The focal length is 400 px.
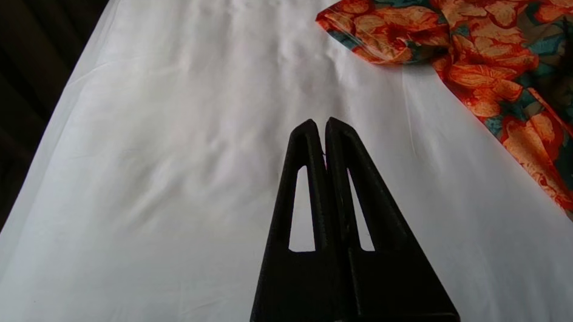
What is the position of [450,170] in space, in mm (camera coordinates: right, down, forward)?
(138, 8, 331)

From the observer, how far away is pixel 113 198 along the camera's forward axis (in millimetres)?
327

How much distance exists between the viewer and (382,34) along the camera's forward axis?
46.7 centimetres

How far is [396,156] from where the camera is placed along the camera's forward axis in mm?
347

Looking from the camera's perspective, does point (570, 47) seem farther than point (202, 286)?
Yes

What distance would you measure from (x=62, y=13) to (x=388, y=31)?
1328 millimetres

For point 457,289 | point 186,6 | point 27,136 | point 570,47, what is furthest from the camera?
point 27,136

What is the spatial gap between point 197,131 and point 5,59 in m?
1.091

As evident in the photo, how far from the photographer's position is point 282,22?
1.698 ft

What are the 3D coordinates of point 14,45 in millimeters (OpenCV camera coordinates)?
(-792, -337, 1130)

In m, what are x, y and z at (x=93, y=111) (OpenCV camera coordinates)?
(-0.197, -0.051, 0.400)

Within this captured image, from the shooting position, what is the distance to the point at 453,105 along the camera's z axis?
0.382m

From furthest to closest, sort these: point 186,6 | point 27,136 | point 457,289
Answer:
point 27,136 → point 186,6 → point 457,289

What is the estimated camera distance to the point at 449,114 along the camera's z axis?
1.231ft

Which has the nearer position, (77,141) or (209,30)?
(77,141)

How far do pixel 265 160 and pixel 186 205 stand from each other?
0.256 feet

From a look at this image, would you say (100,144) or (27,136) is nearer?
(100,144)

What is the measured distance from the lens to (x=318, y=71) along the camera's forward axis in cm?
43.8

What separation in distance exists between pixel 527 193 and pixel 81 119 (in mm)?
411

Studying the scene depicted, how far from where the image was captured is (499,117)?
1.131 ft

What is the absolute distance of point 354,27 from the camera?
0.474 m

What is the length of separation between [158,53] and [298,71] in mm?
175

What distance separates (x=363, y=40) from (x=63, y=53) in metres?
1.284
